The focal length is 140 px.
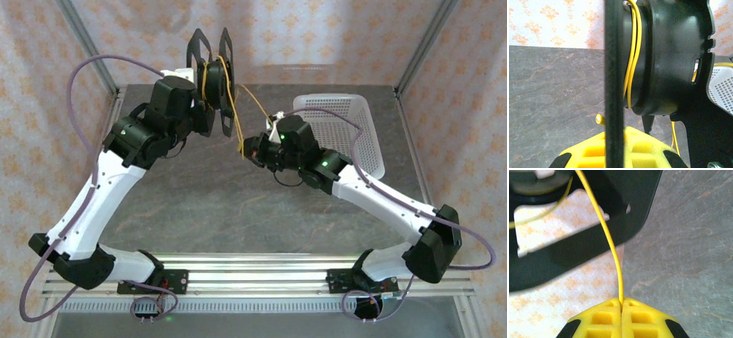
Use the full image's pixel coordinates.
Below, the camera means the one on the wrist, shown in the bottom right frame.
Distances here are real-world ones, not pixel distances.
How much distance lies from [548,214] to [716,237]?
1.952ft

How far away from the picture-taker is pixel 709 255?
0.312 metres

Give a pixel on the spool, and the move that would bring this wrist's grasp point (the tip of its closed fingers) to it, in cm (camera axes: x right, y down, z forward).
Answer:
(561, 264), offset (-4.4, -2.7, 0.4)

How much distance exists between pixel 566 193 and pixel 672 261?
343 mm

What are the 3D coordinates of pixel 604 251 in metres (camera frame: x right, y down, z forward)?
(-0.015, -0.001, 0.112)

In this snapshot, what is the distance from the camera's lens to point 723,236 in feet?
0.955

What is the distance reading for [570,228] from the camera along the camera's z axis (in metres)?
0.611

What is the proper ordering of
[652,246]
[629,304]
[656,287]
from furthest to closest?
[652,246]
[656,287]
[629,304]

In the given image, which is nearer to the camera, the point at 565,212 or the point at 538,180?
the point at 538,180

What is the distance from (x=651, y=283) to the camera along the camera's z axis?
47.5 centimetres

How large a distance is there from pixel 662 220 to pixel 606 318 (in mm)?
428

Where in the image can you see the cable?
(610,240)

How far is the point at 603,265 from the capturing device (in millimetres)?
698

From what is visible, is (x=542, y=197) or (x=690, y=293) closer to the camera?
(x=542, y=197)

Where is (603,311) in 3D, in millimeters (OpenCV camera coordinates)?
(-10, 31, 72)

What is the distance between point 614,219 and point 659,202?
0.404m

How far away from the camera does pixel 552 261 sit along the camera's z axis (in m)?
0.094

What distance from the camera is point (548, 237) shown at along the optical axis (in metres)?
0.570

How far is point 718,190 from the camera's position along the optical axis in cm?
30.6
